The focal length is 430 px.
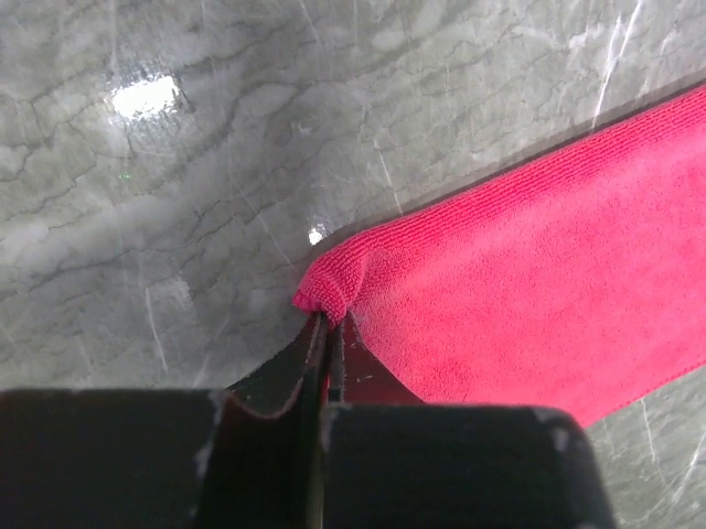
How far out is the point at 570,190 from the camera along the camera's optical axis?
0.502 ft

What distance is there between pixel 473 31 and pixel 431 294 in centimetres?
8.6

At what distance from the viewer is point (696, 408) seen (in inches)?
9.28

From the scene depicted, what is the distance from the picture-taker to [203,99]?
0.12 meters

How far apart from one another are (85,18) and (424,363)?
149mm

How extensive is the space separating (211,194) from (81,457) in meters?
0.11

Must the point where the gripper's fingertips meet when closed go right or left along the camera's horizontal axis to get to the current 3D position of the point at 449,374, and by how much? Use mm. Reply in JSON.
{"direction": "right", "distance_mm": 45}

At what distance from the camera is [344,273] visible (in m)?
0.14

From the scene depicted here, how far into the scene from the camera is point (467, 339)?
0.547 ft

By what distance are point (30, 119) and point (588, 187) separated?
0.17m

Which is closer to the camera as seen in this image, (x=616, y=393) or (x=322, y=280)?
(x=322, y=280)

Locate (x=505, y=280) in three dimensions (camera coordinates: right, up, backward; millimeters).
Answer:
(58, -5, -161)

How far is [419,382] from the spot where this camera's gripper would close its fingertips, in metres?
0.05

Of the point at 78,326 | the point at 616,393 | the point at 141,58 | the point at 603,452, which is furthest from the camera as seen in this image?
the point at 603,452

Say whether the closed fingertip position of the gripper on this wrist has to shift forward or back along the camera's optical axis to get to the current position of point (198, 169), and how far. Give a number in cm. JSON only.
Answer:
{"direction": "back", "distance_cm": 2.3}

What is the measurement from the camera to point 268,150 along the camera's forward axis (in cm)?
13.0

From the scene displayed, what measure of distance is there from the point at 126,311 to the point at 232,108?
0.235 ft

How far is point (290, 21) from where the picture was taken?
0.389 feet

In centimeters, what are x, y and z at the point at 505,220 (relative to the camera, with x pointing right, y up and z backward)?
(5.4, 1.6, -15.1)

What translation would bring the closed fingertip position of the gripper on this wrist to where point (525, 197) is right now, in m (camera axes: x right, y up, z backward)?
(0.067, 0.042, -0.001)

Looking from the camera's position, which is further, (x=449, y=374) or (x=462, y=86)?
(x=449, y=374)

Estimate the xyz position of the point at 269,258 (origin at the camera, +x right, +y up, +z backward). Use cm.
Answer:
(-2.7, 0.3, -14.2)

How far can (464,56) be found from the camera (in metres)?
0.13

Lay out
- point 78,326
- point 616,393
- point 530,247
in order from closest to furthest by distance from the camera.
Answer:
point 78,326, point 530,247, point 616,393

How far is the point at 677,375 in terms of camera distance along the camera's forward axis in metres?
0.21

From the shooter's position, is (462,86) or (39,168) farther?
(462,86)

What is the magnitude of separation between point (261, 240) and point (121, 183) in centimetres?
4.3
